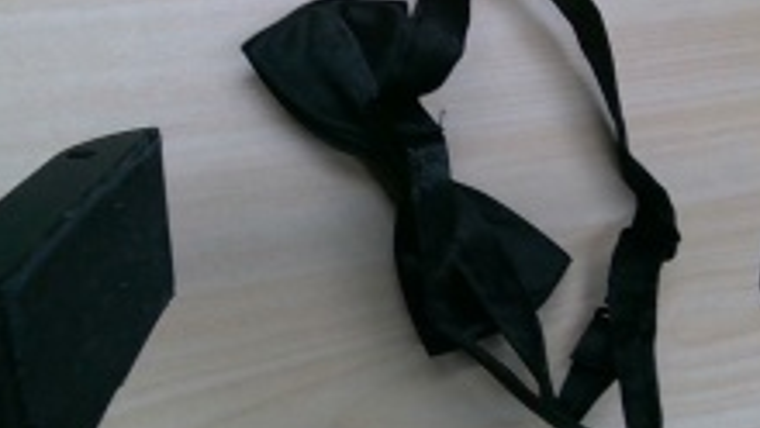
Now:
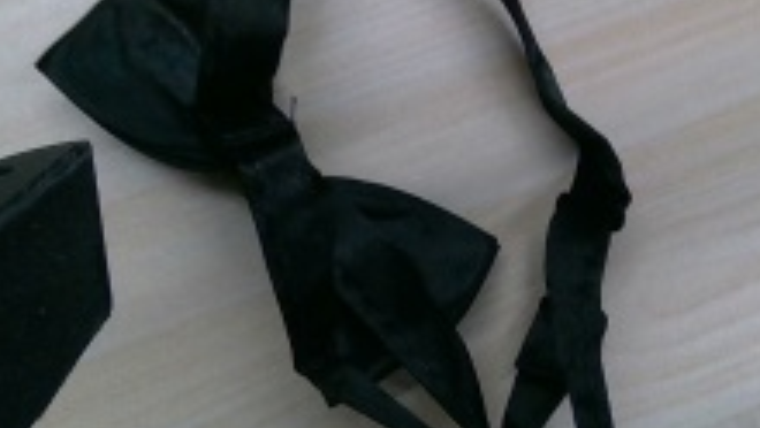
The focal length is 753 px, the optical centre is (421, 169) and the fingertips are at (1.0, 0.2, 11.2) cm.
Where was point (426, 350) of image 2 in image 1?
[517, 321]
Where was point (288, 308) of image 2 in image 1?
[408, 273]
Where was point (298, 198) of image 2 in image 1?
[443, 183]
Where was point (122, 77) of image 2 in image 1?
[305, 69]
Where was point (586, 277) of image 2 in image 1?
[646, 287]
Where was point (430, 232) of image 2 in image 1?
[520, 239]
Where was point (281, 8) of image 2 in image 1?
[458, 39]
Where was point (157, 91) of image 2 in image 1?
[329, 85]
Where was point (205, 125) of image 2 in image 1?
[378, 115]
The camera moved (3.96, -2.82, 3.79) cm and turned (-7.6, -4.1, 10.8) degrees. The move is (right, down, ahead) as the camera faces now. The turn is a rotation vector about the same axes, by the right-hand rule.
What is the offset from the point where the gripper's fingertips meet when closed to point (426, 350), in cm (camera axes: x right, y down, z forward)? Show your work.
Match in image 1: (517, 321)
Lens distortion: small
Corrected for the turn = (517, 321) rotated by (7.6, 4.1, -10.8) degrees = (588, 195)
Disparity in x = 588 - 426 = 162 px
Pixels from centre = 588 - 421 = 167 px
Depth = (focal length · move right - pixels from centre · move ahead) / disparity = (753 · 3.96 - 167 · 3.79) / 162 = (2981.88 - 632.93) / 162 = 2348.95 / 162 = 14.5 cm
Right of the camera = (x - centre x) · depth / focal length = (426 - 421) · 14.5 / 753 = 0.1 cm
Down from the camera = (y - centre y) · depth / focal length = (350 - 169) · 14.5 / 753 = 3.5 cm
From the fingertips = (right, down, depth) - fingertips = (0.1, 3.5, 14.5) - (1.0, 0.2, 11.2) = (-0.9, 3.3, 3.3) cm
Is that point where the fingertips would close? no
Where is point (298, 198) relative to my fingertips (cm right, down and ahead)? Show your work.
Match in image 1: (443, 183)
Lens distortion: small
Corrected for the turn = (443, 183) rotated by (7.6, 4.1, -10.8) degrees = (490, 74)
Disparity in x = 490 - 298 = 192 px
Pixels from centre = 490 - 421 = 69 px
Depth = (focal length · move right - pixels from centre · move ahead) / disparity = (753 · 3.96 - 69 · 3.79) / 192 = (2981.88 - 261.51) / 192 = 2720.37 / 192 = 14.2 cm
Right of the camera = (x - centre x) · depth / focal length = (298 - 421) · 14.2 / 753 = -2.3 cm
Down from the camera = (y - centre y) · depth / focal length = (198 - 169) · 14.2 / 753 = 0.5 cm
From the fingertips = (right, down, depth) - fingertips = (-2.3, 0.5, 14.2) - (1.0, 0.2, 11.2) = (-3.3, 0.3, 3.0) cm
Is that point where the fingertips would close? no
